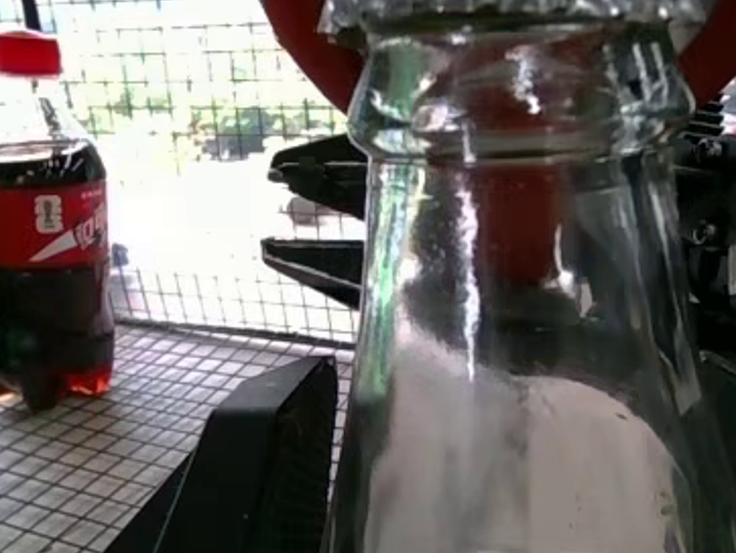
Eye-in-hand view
Input: How much is the distance from pixel [676, 31] to pixel [72, 413]?
(A) 27 in (B) 14 in
Output: (B)
Input: Which is nearer in depth, pixel [273, 413] or pixel [72, 413]?
(A) pixel [72, 413] (B) pixel [273, 413]
Output: (B)
Input: what is distance of pixel [147, 336] to the camera
(A) 37 in (B) 75 in (C) 18 in (D) 155 in
Output: (C)
Input: If I'm looking through this camera, how far away is pixel [395, 228]?
(A) 3 in (B) 6 in
Output: (A)
Input: What distance is pixel [621, 186] from the camera at?
(A) 1 in (B) 3 in (C) 6 in
Output: (B)
Input: Camera-to-pixel [676, 31] range?
(A) 3 in (B) 1 in
Output: (A)
